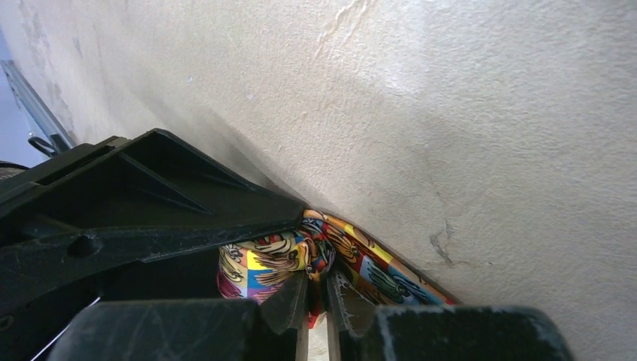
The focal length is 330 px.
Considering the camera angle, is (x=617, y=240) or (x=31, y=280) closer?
(x=617, y=240)

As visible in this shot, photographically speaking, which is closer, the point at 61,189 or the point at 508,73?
the point at 508,73

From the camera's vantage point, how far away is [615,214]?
0.07 meters

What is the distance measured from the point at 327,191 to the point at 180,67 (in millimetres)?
114

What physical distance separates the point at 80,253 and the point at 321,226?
88 millimetres

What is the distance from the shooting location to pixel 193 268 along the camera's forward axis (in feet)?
0.52

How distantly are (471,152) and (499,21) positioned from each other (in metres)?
0.03

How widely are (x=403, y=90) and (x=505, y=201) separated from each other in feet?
0.14

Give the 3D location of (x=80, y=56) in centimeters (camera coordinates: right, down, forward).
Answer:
(-22.2, -11.6, 29.3)

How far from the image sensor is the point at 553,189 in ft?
0.27

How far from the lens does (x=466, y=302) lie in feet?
0.37

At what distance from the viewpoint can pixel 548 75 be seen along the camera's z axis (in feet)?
0.24

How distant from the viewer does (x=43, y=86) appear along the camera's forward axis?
1.460ft

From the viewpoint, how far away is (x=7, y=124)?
61.2 cm

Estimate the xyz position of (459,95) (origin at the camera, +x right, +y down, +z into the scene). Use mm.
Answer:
(36, -24, 87)

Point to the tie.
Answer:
(375, 263)

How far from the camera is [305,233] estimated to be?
0.14 m

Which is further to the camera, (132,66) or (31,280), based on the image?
(132,66)
